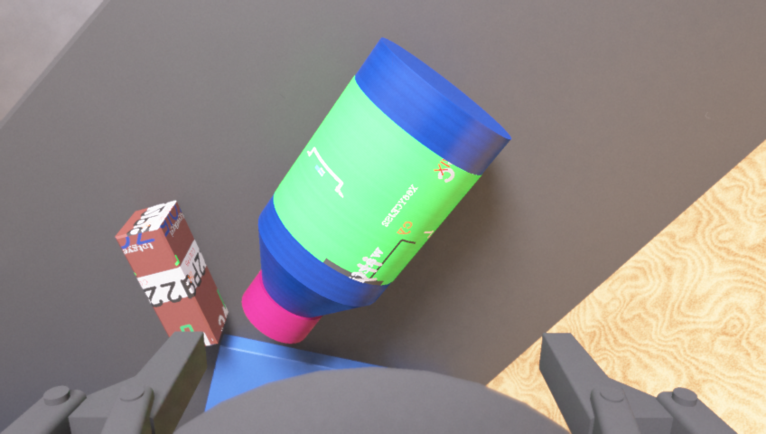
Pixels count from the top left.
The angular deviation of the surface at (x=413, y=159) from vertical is 86 deg.
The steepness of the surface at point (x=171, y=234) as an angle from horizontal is 90 deg.
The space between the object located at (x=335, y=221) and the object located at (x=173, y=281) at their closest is 2.0 centimeters.
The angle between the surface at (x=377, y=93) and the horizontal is 52 deg.
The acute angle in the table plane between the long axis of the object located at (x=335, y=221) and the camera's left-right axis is 54 deg.
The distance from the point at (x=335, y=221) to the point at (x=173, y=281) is 8.1 centimeters.
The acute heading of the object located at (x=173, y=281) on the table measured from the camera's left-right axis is 76 deg.
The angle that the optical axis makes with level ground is 64 deg.
